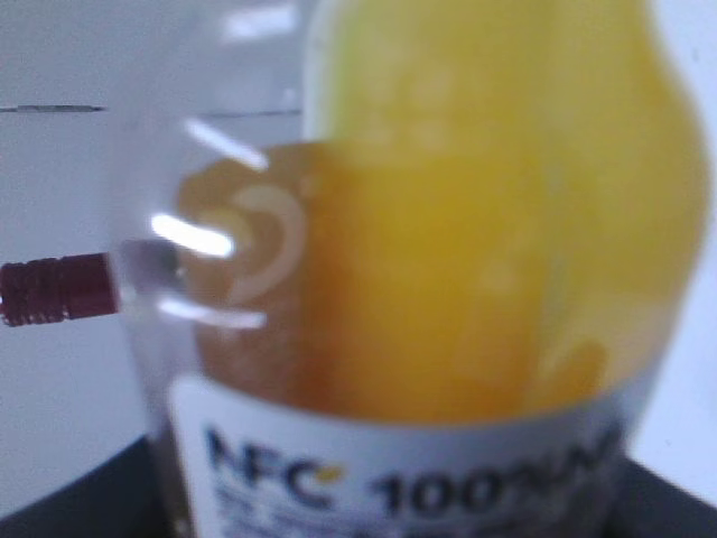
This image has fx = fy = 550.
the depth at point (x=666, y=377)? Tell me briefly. I'd say 0.199 m.
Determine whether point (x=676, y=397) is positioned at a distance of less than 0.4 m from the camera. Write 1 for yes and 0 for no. 1
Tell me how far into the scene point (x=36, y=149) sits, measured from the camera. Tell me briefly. The depth is 0.381 m.
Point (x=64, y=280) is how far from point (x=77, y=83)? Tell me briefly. Around 0.195 m, point to point.
